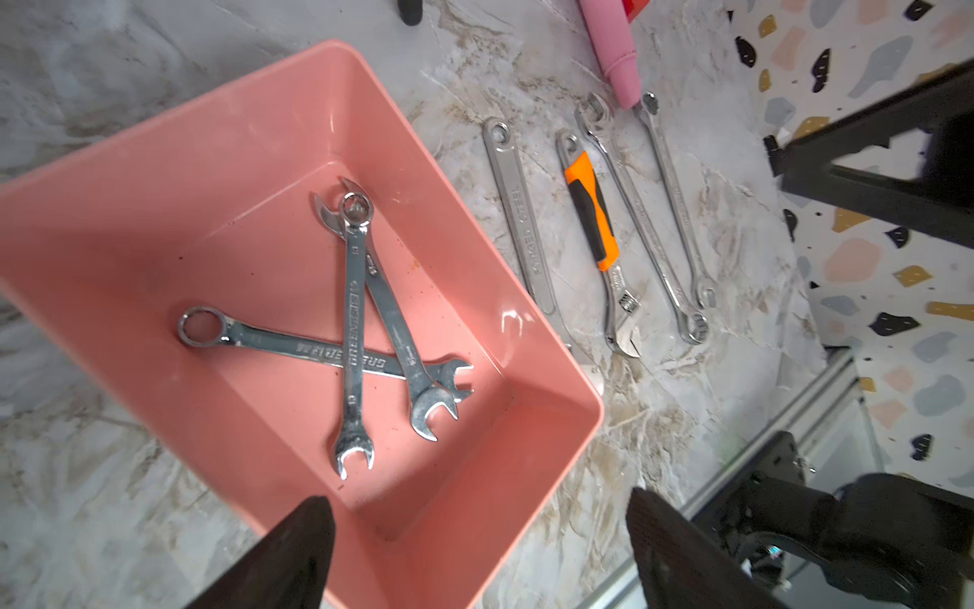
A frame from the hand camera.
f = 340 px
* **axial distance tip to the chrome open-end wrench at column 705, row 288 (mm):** 296
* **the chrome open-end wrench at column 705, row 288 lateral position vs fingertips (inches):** 9.9 to the right
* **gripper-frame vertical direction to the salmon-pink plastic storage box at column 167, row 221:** up
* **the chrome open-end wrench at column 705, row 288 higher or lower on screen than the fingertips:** higher
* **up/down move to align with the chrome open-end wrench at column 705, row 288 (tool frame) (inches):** 2.3 down
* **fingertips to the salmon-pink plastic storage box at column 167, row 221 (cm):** 19.0
